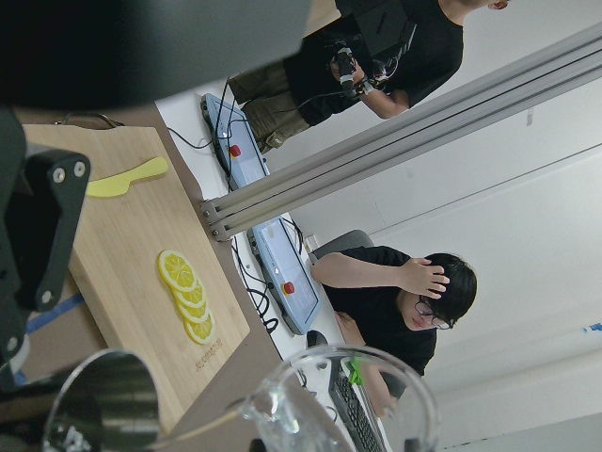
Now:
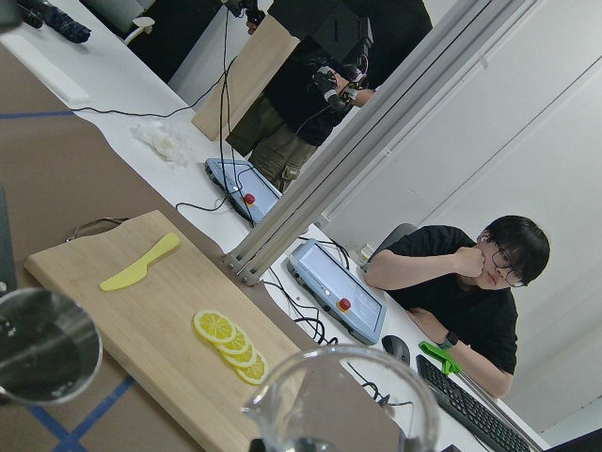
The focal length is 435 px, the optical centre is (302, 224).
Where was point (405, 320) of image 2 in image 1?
[332, 321]
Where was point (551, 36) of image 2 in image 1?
[552, 114]
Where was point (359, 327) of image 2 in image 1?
[294, 314]
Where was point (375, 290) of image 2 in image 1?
[316, 283]
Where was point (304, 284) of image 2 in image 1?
[257, 255]
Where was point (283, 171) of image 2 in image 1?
[269, 136]
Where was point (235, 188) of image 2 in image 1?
[224, 135]
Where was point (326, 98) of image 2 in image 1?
[341, 81]
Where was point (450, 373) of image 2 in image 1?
[353, 383]
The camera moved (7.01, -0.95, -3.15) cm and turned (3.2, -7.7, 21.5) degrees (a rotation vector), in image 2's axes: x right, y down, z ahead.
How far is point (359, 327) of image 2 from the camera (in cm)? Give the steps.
In image 1: (294, 314)
Lens distortion: small
Without the rotation = (294, 314) rotated by (-3.2, 7.7, -21.5) degrees = (391, 326)
Parallax in x = 391 - 359 = 32 px
Pixels from centre = 391 - 302 = 89 px
Depth = (focal length · move right - pixels from centre · move ahead) / parallax = (435 · 7.01 - 89 · (-3.15)) / 32 = (3049.35 - (-280.35)) / 32 = 3329.7 / 32 = 104.1 cm
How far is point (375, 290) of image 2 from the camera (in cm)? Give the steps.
In image 1: (316, 283)
Lens distortion: small
Without the rotation = (316, 283) rotated by (-3.2, 7.7, -21.5) degrees = (400, 288)
Parallax in x = 400 - 375 = 25 px
Pixels from centre = 400 - 302 = 98 px
Depth = (focal length · move right - pixels from centre · move ahead) / parallax = (435 · 7.01 - 98 · (-3.15)) / 25 = (3049.35 - (-308.7)) / 25 = 3358.05 / 25 = 134.3 cm
